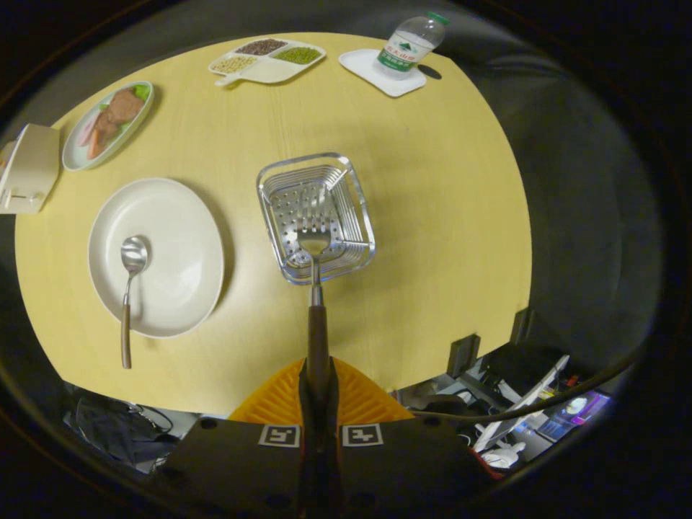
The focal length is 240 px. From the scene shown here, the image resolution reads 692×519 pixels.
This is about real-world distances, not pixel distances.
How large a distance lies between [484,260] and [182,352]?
0.477 m

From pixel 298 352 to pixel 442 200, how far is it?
0.310 meters

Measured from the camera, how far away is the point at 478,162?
13.29 inches

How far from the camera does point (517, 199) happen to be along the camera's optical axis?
366 millimetres

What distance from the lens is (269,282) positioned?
0.863 feet

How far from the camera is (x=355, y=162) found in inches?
11.11

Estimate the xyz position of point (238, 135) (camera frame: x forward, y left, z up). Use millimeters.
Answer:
(242, 133, 186)

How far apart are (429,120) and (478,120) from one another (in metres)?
0.155

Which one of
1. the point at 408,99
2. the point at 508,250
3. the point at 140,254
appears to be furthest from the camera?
the point at 508,250

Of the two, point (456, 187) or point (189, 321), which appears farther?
point (456, 187)

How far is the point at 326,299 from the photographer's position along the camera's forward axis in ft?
0.914

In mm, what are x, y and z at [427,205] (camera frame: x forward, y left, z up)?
(309, -114, 87)

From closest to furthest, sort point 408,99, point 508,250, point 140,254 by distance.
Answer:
point 140,254 < point 408,99 < point 508,250

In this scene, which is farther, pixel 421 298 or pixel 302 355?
pixel 421 298

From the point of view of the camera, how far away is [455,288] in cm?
32.7

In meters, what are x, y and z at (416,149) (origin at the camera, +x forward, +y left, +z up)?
(0.305, -0.108, 0.186)

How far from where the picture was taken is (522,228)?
14.55 inches

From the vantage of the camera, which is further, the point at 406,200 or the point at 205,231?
the point at 406,200

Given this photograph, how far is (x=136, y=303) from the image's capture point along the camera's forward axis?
8.35 inches

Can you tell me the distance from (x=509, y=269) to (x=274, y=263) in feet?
1.304

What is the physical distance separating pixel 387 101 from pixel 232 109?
236 millimetres

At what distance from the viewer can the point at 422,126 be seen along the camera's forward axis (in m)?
0.309

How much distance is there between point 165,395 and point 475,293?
1.755 feet
